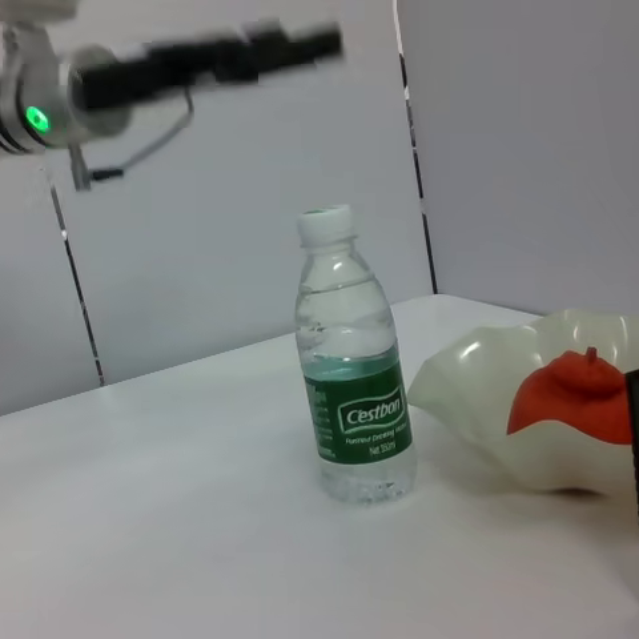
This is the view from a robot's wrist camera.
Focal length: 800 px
To grab the fruit plate at (466, 386), should the gripper move toward the right or left side of the image?
Right.
From which side should air be blown at the fruit plate at (466, 386) to move it toward the photo's middle, left or right?
Right.
